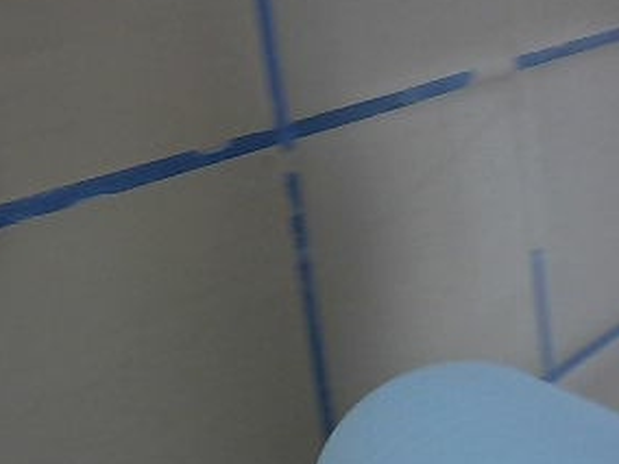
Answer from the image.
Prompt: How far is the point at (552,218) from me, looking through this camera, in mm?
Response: ~780 millimeters

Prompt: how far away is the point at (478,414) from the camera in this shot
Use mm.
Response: ~163 millimeters

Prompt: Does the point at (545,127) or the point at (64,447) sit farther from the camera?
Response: the point at (545,127)

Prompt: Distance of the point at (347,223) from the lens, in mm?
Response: ~611 millimeters

